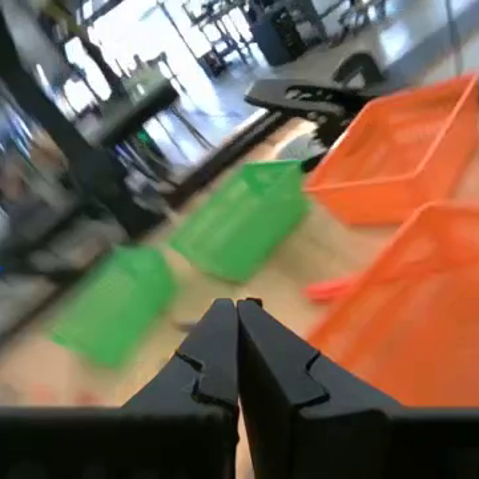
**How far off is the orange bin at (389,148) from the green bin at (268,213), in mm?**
Approximately 151 mm.

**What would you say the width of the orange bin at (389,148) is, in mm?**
Around 165 mm, I'd say.

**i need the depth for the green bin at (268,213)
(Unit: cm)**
That's 44.6 cm.

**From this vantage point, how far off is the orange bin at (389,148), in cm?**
Roughly 46.0 cm.

